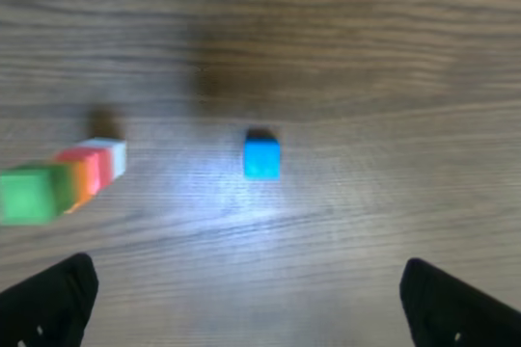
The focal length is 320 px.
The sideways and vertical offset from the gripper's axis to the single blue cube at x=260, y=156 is 0.7 cm to the right and 2.2 cm down.
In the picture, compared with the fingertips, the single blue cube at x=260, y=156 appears higher.
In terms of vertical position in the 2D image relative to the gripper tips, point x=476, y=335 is further down.
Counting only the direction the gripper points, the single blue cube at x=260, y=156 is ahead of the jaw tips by 13.7 cm.
